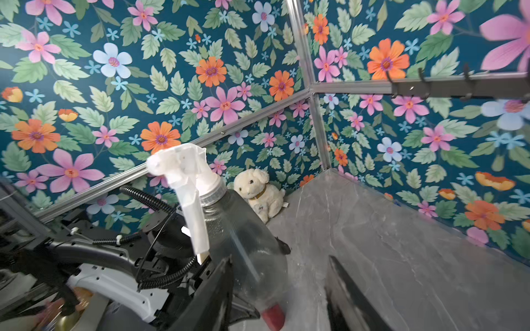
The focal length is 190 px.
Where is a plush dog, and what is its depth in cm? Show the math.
Location: (264, 197)
Edges: (243, 171), (279, 211)
Apparent size = sqrt((279 - 243)^2 + (211 - 171)^2) = 54 px
True size: about 22.3 cm
Distance from the camera = focal length * true size / apparent size = 190 * 22.3 / 54 = 78.5 cm
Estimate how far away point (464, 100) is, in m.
0.36
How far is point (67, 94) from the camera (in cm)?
51.6
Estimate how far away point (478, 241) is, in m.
0.50
